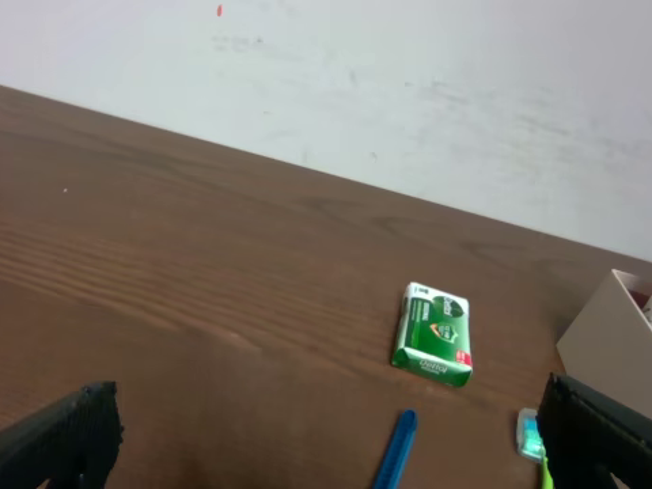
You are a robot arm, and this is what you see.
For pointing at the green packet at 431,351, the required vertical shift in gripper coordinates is down.
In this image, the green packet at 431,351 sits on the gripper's right.
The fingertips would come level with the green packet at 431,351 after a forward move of 19.0 centimetres.
